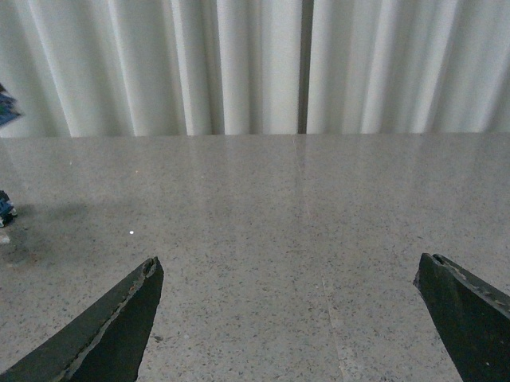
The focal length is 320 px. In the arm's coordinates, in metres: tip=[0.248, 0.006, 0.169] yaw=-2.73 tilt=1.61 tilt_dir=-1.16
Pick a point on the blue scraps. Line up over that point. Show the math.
Blue scraps: pixel (4, 208)
Going straight down, the gripper lands: below the picture
Offset right in the picture ~ -0.333 m
Offset up in the picture ~ 0.265 m
Picture right, in the arm's axes = (cos(yaw), sin(yaw)) = (cos(-2.73), sin(-2.73)) = (-0.916, -0.400)
Picture up, in the arm's axes = (-sin(yaw), cos(yaw)) = (0.400, -0.916)
Move = offset right * picture right + offset up * picture up = -0.333 * (-0.916, -0.400) + 0.265 * (0.400, -0.916) = (0.411, -0.110) m
New position = tip + move = (0.248, 0.006) + (0.411, -0.110) = (0.659, -0.104) m
Distance to move = sqrt(0.411**2 + (-0.110)**2) = 0.425 m
Lined up to begin with (within 0.02 m)? 0.425 >= 0.02, so no
